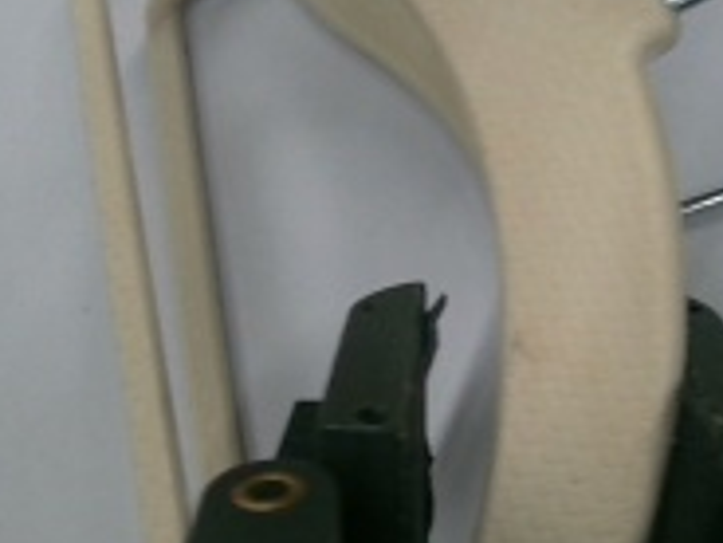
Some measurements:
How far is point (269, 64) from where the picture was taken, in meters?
approx. 0.152 m
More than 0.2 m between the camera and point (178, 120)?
no
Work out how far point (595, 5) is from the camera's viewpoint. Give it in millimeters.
approx. 86 mm
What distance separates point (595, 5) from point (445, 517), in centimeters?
approx. 6.8 cm
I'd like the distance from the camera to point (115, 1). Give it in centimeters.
approx. 16.7 cm
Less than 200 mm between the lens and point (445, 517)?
yes
